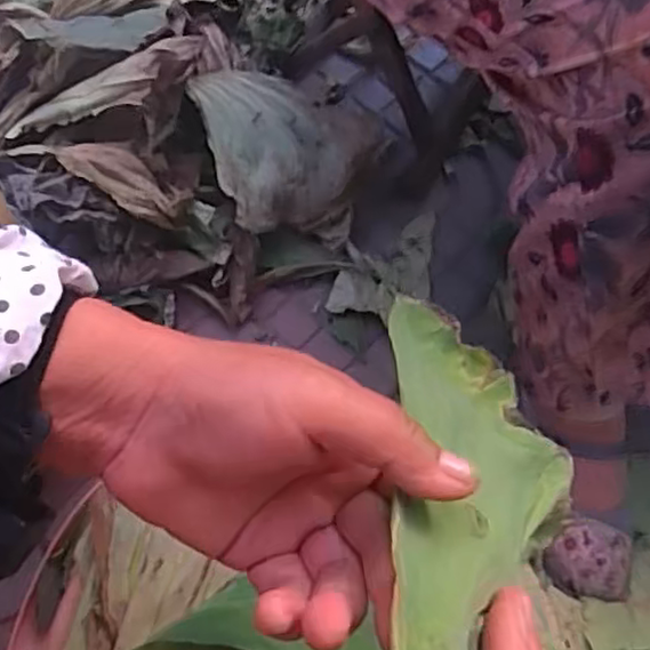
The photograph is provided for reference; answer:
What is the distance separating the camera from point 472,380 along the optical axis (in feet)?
1.284

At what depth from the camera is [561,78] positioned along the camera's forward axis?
20.39 inches

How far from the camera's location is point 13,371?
25.0 cm

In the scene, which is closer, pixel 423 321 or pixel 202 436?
pixel 202 436

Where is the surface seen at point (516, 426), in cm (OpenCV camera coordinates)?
(8.9, 4.8, 38.1)

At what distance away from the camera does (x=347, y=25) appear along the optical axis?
34.64 inches

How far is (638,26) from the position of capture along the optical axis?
0.474 metres

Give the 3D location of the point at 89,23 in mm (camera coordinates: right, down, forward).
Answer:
(-264, -337, 808)

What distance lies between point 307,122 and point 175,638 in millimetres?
595

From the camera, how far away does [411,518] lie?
0.274m

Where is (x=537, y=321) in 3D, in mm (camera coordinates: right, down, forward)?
(166, -5, 638)

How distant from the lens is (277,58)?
0.925m

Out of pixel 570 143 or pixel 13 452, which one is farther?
pixel 570 143

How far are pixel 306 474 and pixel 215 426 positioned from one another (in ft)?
0.170

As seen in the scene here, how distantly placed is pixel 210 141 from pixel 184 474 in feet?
1.948

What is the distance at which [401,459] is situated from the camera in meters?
0.261

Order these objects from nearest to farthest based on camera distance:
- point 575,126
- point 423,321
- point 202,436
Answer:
1. point 202,436
2. point 423,321
3. point 575,126

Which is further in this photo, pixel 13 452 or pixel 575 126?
pixel 575 126

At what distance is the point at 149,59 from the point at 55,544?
481mm

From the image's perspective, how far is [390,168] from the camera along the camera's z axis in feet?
3.043

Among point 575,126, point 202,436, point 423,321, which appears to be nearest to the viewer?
point 202,436

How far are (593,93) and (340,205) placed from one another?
39.7 cm

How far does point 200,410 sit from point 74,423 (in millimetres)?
49
